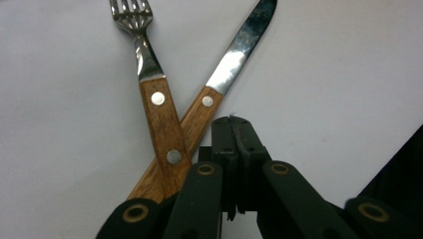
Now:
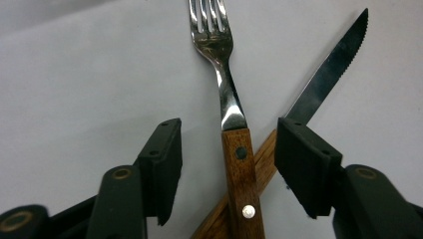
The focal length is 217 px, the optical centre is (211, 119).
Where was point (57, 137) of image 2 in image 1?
out of view
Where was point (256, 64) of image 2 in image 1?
[179, 34]
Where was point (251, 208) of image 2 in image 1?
[177, 153]
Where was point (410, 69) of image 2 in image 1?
[324, 27]
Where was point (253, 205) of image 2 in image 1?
[178, 149]
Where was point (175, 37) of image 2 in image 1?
[95, 19]
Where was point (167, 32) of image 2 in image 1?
[87, 15]
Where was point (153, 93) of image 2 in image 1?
[74, 68]
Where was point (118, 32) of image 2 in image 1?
[35, 18]
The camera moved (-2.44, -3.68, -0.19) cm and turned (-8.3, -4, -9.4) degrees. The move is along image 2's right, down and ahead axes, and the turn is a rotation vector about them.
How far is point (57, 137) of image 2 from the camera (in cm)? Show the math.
Same point in image 1: out of view, so can't triangulate
Depth ≈ 11.0 cm
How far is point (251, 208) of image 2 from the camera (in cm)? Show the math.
Same point in image 1: (177, 153)
Lens distortion: small
With the camera's turn undone = (177, 153) rotated by (8.3, 4, 9.4) degrees = (190, 117)
Shift in y = 117 − 208 = -91 px
Pixels from centre = 117 − 119 = -2 px
Depth = (focal length × move down − pixels from centre × move ahead) ÷ shift = (217 × (-3.68) − (-2) × (-0.19)) ÷ (-91) = (-798.56 − 0.38) ÷ (-91) = -798.94 ÷ (-91) = 8.8 cm
